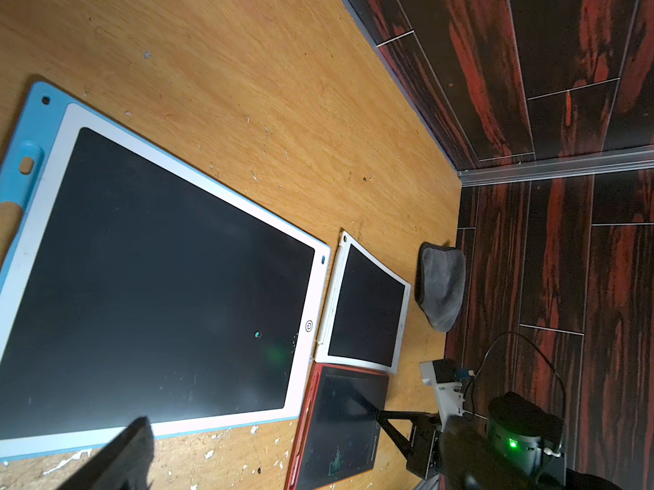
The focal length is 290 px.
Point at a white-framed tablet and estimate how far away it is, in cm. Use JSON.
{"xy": [366, 301], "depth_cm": 44.7}
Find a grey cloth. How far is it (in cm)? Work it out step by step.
Pixel: (439, 280)
Endpoints: (435, 329), (444, 247)
Span in pixels = √((444 − 435)² + (329 − 247)²) = 82 px
Real span ≈ 17.7 cm
Distance from the camera = focal length × real span ÷ span in pixels = 290 × 17.7 ÷ 82 = 62.6 cm
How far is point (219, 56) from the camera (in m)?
0.25
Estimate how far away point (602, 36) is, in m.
0.39
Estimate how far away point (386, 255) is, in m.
0.50
